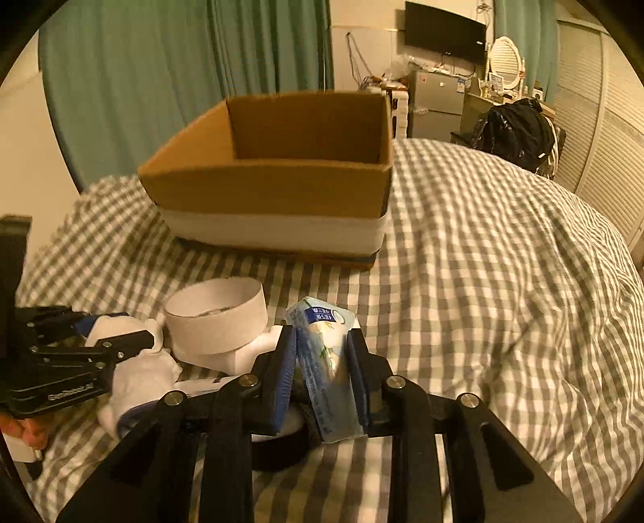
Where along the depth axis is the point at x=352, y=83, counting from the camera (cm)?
154.2cm.
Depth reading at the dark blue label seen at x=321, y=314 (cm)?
11.3cm.
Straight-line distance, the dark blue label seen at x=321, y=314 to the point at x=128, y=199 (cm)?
33.7cm.
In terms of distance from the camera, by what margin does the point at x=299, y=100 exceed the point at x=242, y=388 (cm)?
18.7cm.
